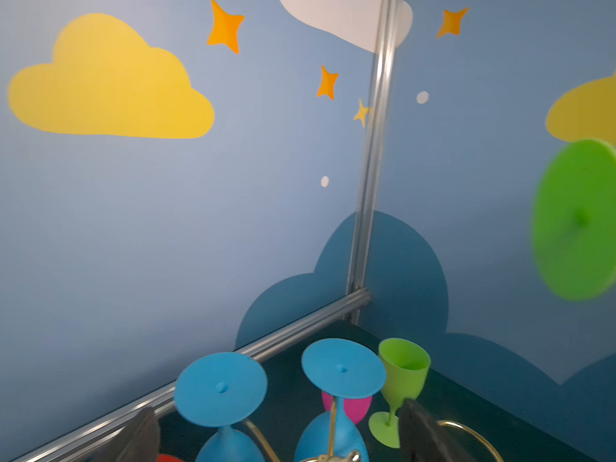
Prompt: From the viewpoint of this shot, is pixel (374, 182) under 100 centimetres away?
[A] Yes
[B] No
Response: A

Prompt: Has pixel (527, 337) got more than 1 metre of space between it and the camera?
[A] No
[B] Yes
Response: A

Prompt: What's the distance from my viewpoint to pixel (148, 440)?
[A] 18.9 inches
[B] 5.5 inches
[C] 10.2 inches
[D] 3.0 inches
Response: D

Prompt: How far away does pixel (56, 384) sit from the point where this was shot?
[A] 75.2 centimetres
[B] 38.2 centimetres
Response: B

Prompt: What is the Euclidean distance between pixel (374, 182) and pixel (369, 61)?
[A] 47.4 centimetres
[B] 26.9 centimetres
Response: B

